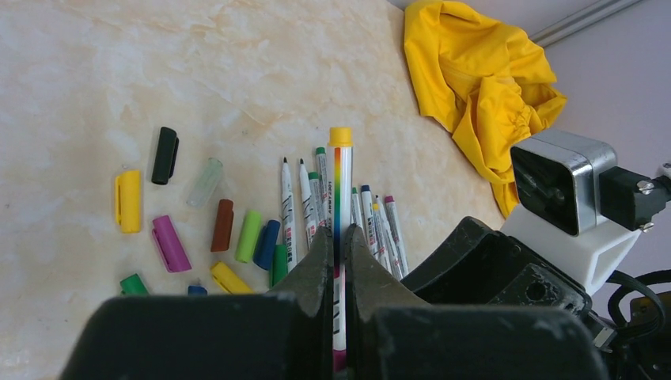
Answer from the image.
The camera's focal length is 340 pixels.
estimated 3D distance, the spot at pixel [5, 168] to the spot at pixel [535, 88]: 0.741 meters
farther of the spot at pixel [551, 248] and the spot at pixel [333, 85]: the spot at pixel [333, 85]
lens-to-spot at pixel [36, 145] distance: 0.204 meters
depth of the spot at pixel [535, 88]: 0.643 meters
